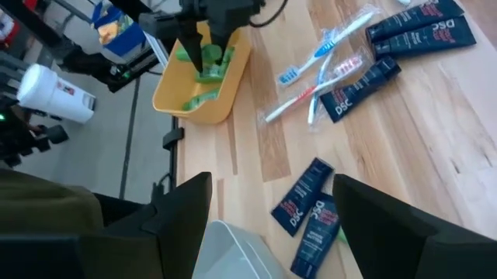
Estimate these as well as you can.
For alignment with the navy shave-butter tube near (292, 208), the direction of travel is right.
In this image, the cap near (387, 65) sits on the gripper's right.
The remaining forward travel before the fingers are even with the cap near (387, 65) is 0.223 metres.
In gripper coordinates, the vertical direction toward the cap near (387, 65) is up.
